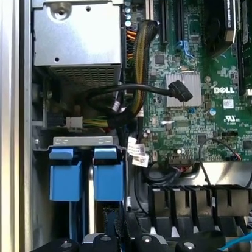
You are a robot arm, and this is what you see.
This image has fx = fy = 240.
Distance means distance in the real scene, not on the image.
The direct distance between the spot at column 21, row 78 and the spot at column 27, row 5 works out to 187 mm.
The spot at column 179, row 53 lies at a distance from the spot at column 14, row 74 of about 234 mm.
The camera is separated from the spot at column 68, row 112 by 237 mm.
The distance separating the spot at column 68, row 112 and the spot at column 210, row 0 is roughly 216 mm.
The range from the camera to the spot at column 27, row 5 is 165 mm.
